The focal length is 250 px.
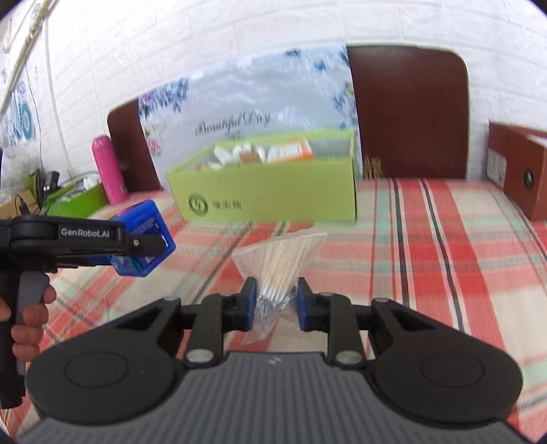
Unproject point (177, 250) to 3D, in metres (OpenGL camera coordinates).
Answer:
(-0.137, -0.041, -0.340)

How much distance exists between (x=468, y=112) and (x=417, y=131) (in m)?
0.112

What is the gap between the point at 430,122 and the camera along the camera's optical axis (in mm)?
350

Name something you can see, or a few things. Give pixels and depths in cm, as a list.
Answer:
- green cardboard box (274, 195): 32.9 cm

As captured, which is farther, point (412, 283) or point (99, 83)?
point (99, 83)

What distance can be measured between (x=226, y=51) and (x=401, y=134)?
36.7 cm

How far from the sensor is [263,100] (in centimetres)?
42.8

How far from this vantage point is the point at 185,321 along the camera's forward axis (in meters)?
0.084

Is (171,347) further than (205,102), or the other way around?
(205,102)

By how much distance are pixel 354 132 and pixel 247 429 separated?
431 millimetres

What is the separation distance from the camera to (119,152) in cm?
61.4

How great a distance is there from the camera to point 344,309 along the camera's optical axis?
8.4cm

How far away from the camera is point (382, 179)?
412 millimetres

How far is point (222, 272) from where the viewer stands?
281mm

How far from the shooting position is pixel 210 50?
424 millimetres

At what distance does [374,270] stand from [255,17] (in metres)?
0.473

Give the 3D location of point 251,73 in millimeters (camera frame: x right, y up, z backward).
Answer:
(-41, 271, -408)

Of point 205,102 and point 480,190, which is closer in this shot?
point 480,190
